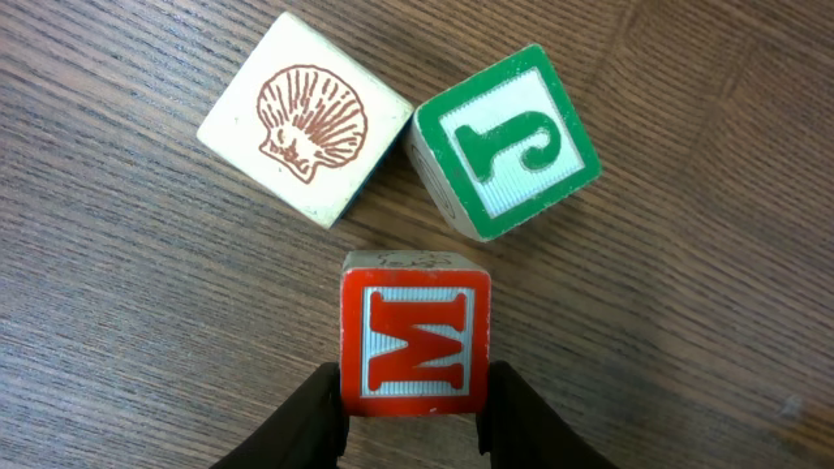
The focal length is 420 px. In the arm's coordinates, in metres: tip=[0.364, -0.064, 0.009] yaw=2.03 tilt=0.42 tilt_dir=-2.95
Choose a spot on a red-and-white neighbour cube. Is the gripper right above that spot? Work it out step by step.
Red-and-white neighbour cube: at (415, 292)
Where the gripper would land: (414, 384)
Error right in the picture ~ -0.002 m
Error up in the picture ~ 0.023 m
Picture right, in the arm's axes = (cos(yaw), sin(yaw)) = (cos(2.03), sin(2.03)) = (-0.443, 0.896)
Picture up, in the arm's axes = (-sin(yaw), cos(yaw)) = (-0.896, -0.443)
Move = error right * picture right + error up * picture up = -0.002 * (-0.443, 0.896) + 0.023 * (-0.896, -0.443) = (-0.020, -0.012) m
Goal = tip + move = (0.364, -0.064) + (-0.020, -0.012) = (0.344, -0.076) m
Length of the move = sqrt((-0.020)**2 + (-0.012)**2) = 0.023 m
Lined up (within 0.02 m)? 0.023 >= 0.02, so no
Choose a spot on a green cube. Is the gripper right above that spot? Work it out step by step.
Green cube: at (499, 149)
Where the gripper would land: (414, 384)
Error right in the picture ~ 0.014 m
Error up in the picture ~ 0.051 m
Picture right, in the arm's axes = (cos(yaw), sin(yaw)) = (cos(2.03), sin(2.03)) = (-0.443, 0.896)
Picture up, in the arm's axes = (-sin(yaw), cos(yaw)) = (-0.896, -0.443)
Move = error right * picture right + error up * picture up = 0.014 * (-0.443, 0.896) + 0.051 * (-0.896, -0.443) = (-0.052, -0.010) m
Goal = tip + move = (0.364, -0.064) + (-0.052, -0.010) = (0.312, -0.074) m
Length of the move = sqrt((-0.052)**2 + (-0.010)**2) = 0.053 m
Lined up (within 0.02 m)? 0.053 >= 0.02, so no
